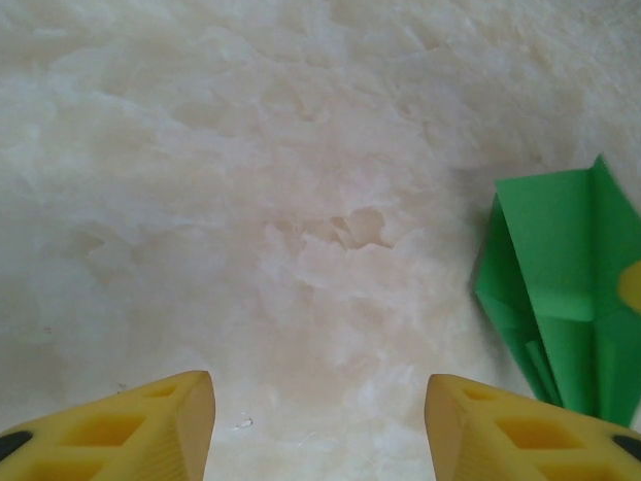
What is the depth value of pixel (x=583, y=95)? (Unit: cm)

44.9 cm.

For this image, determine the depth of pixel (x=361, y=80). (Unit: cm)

28.9 cm.

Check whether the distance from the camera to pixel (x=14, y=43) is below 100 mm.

No.

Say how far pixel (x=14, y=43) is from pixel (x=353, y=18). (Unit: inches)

8.6 in.

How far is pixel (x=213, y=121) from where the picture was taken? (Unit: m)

0.225 m.

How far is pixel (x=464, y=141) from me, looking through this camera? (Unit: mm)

324 mm.

